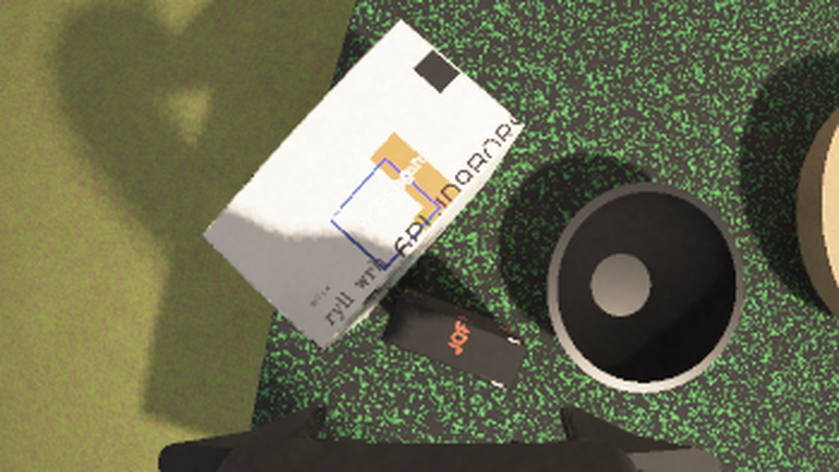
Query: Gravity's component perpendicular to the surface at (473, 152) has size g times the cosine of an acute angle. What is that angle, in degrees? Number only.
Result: 0
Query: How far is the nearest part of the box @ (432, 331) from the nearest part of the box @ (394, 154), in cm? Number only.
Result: 0.6
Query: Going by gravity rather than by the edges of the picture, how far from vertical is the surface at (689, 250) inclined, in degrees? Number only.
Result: 32
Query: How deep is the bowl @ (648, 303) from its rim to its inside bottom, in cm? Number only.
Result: 4.8
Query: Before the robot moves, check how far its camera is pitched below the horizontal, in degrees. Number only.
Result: 87
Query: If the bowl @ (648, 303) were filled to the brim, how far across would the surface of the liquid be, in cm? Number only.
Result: 8.9
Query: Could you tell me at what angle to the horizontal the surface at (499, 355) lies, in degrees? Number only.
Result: 0
